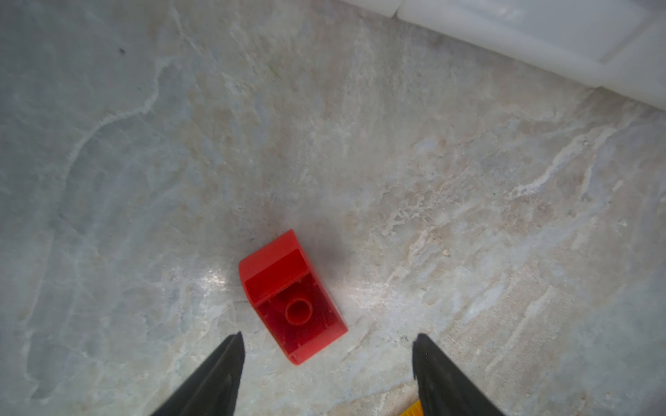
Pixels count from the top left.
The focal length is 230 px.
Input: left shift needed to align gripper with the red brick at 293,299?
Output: yes
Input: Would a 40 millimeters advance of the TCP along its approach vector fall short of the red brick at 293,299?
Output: no
